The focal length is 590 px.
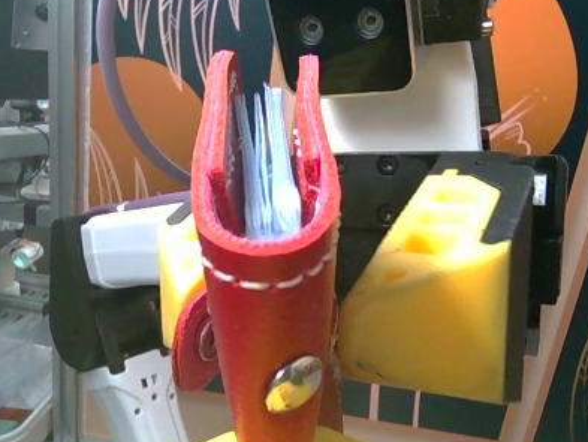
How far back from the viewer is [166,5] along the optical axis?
2.149 ft

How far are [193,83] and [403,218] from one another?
1.904ft

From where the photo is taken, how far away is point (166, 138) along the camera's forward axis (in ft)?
2.291

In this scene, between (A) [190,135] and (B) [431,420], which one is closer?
(A) [190,135]

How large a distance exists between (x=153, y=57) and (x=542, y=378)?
61.1cm

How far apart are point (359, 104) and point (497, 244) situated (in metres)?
0.088

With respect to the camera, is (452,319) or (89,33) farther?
(89,33)

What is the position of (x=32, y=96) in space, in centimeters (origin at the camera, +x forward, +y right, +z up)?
(81.8, -36.9, 17.5)

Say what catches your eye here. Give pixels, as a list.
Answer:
- credit cards [265, 167]

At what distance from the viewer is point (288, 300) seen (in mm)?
60

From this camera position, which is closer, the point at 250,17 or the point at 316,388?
the point at 316,388

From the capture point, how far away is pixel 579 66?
639 millimetres

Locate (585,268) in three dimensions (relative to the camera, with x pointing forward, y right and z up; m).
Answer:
(0.702, 0.339, -0.056)

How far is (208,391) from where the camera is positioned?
2.583ft

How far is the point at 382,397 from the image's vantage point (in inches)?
30.27

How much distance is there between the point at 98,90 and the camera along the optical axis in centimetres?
68.4

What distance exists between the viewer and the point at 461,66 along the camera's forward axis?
0.587 ft
